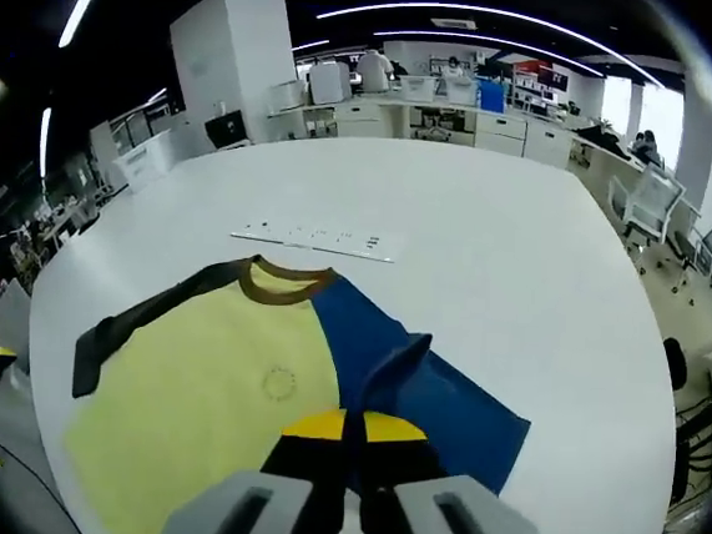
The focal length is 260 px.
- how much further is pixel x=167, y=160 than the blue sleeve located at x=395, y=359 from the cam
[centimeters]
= 89.1
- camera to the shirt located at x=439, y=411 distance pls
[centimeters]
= 17.7
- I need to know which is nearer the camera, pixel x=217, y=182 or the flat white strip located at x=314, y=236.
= flat white strip located at x=314, y=236
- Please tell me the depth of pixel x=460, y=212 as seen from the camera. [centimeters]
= 41.4
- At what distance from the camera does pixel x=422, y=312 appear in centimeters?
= 26.9
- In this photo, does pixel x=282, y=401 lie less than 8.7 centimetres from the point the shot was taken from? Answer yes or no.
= no
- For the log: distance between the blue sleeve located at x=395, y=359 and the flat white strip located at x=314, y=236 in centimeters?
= 29.9
